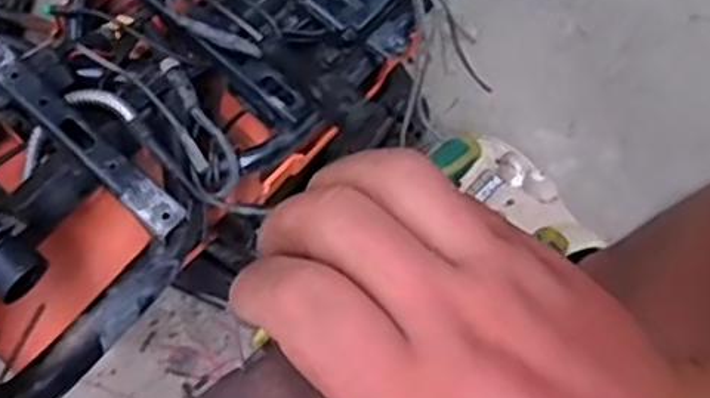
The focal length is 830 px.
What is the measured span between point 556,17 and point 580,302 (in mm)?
830

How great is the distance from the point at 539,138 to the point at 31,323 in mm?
604

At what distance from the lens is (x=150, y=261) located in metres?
0.572

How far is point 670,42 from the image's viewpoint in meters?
1.074

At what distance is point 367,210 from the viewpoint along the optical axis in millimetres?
227

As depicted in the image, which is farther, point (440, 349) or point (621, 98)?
point (621, 98)

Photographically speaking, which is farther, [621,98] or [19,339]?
[621,98]

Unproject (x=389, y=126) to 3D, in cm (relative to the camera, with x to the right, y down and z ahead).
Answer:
(2.8, -6.2, 72.4)

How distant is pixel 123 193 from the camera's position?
21.69 inches

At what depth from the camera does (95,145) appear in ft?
1.815

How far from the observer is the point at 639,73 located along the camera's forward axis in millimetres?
1038

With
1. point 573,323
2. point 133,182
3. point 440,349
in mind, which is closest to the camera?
point 440,349

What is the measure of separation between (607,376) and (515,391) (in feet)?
0.100

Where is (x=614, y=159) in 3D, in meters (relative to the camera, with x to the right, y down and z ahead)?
(0.291, -0.047, 1.007)

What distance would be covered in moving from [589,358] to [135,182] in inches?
15.20

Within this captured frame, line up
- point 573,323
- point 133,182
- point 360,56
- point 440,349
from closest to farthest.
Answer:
point 440,349
point 573,323
point 133,182
point 360,56

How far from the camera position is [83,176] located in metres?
0.574

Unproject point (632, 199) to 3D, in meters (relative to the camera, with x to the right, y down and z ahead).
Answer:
(0.304, -0.002, 0.992)

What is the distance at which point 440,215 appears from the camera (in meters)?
0.229

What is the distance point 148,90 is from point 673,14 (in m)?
0.746

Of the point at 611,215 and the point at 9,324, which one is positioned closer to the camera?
the point at 9,324

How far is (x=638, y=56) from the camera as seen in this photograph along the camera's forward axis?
104.7 cm

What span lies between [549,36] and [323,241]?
841 mm
